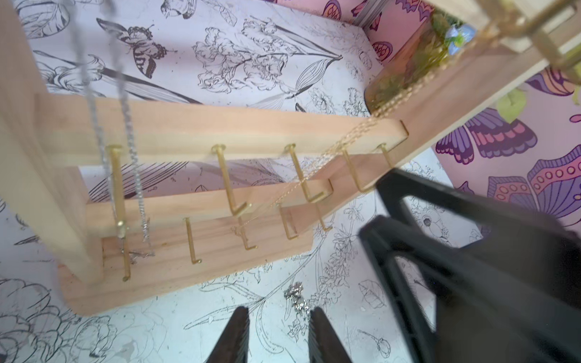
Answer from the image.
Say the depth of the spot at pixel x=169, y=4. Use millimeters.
370 millimeters.
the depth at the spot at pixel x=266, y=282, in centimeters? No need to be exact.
27 centimeters.
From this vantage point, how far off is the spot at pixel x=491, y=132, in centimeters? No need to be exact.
53 centimeters.
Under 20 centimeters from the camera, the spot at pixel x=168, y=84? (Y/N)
N.
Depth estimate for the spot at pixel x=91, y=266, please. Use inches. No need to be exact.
6 inches.
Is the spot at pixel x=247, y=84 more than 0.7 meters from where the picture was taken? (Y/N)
N.
